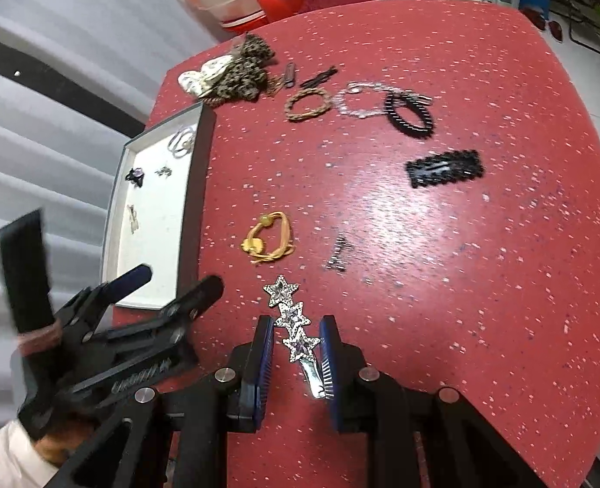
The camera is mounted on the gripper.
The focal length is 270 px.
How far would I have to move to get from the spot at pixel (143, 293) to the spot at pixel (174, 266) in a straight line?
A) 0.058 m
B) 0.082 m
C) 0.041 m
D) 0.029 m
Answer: B
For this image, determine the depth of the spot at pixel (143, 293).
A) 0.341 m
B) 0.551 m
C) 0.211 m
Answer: A
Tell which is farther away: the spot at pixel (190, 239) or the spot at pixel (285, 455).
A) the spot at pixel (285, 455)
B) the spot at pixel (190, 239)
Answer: B
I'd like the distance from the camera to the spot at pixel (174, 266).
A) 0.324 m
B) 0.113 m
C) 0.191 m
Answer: A
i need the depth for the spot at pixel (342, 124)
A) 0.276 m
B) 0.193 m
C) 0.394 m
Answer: A
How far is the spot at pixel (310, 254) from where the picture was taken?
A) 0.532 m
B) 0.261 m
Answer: B
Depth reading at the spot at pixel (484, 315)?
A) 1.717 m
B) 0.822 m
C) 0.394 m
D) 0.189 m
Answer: D
